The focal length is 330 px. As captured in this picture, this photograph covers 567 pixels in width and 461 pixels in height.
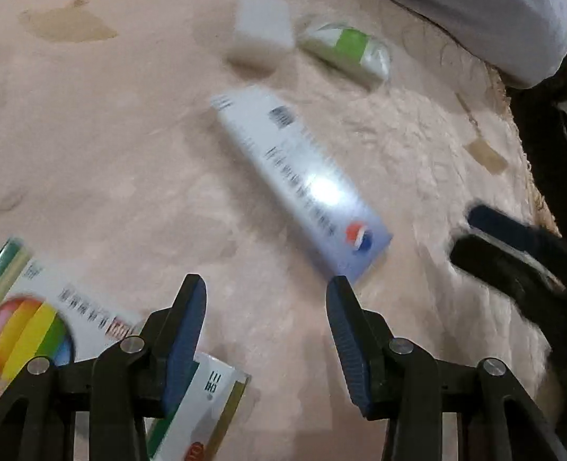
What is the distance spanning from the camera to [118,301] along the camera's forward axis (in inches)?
4.99

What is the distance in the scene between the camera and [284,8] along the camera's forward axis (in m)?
0.195

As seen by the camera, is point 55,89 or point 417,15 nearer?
point 55,89

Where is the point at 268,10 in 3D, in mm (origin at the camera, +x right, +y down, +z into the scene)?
(-8, -150, 188)

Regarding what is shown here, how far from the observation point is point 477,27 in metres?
0.255

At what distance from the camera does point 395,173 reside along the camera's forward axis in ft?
0.750

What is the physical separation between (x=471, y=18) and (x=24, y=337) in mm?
432

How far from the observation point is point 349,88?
0.237 m

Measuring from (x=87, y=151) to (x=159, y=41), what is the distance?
0.313ft

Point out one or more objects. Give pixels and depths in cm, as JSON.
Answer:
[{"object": "small green-and-white box", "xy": [206, 417], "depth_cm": 12.3}, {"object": "pink bedspread", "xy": [5, 125], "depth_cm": 11.8}, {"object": "long white-and-blue box", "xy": [302, 184], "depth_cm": 16.7}, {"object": "rainbow ball", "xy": [26, 327], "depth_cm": 10.0}]

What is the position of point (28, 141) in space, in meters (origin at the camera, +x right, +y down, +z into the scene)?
(-0.129, -0.043, 0.124)

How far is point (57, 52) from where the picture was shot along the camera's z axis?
0.141m

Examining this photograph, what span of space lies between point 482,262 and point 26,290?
0.204 m

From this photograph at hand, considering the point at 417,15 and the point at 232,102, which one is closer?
the point at 232,102

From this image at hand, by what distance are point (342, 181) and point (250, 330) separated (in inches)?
3.72

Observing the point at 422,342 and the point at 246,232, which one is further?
the point at 422,342

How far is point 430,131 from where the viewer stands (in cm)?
26.3

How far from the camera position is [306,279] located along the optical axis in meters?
0.171
